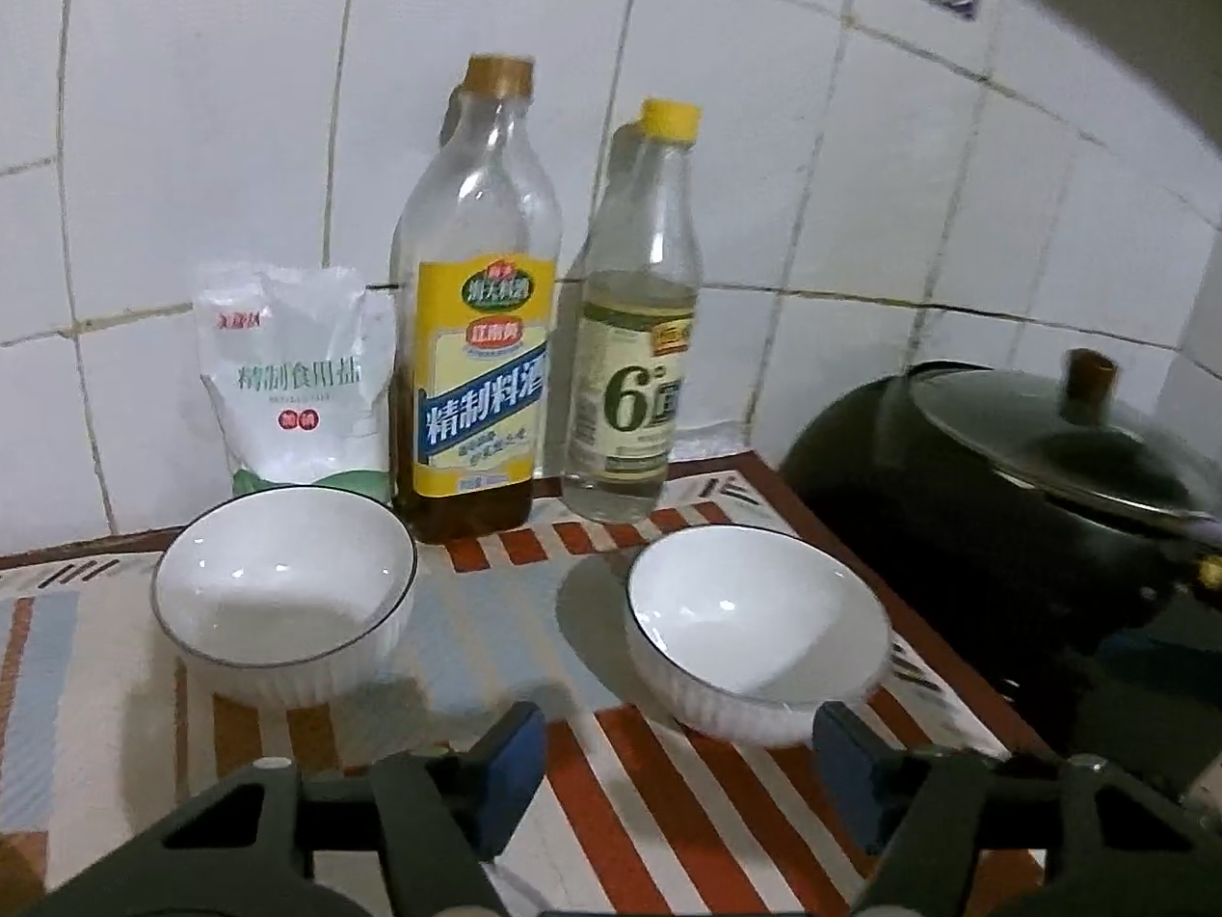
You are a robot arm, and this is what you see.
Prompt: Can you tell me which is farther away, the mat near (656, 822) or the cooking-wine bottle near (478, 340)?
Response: the cooking-wine bottle

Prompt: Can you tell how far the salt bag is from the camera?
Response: 0.338 m

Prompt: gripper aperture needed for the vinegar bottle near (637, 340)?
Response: 0.065 m

